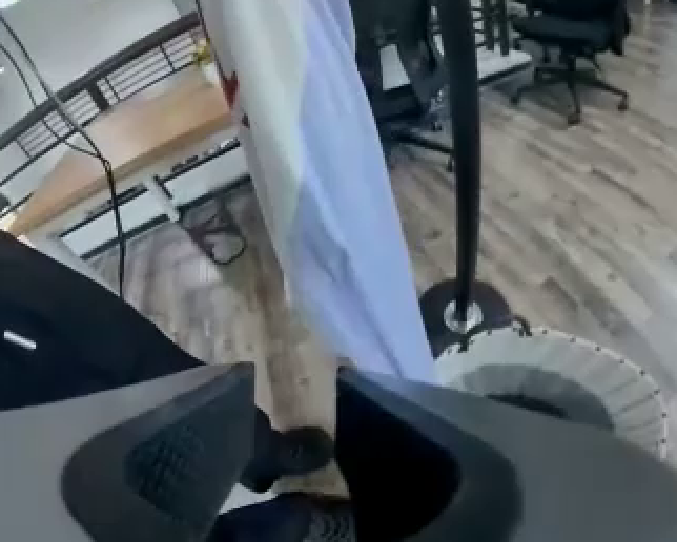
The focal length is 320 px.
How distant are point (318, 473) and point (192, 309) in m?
0.836

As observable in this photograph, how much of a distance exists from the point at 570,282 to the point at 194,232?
56.88 inches

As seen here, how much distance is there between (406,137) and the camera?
146.1 cm

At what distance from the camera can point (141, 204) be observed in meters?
1.773

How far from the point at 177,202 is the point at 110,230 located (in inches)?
20.61

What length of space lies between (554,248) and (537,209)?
202 mm

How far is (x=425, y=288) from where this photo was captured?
1083 mm

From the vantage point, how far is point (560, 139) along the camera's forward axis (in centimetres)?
132.3

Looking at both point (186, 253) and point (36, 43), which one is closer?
point (186, 253)

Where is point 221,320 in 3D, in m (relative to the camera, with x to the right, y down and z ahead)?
(-0.459, 0.207, 1.222)

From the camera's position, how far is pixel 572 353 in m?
0.491

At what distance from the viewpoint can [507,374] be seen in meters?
0.634

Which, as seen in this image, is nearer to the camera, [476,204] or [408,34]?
[476,204]

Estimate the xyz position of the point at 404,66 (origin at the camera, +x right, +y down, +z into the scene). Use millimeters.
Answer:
(259, -726, 997)

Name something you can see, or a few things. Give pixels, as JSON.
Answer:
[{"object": "garment", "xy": [299, 106]}]

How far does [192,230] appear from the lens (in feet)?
4.270

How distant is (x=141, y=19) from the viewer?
4.122 meters

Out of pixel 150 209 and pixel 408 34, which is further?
pixel 150 209
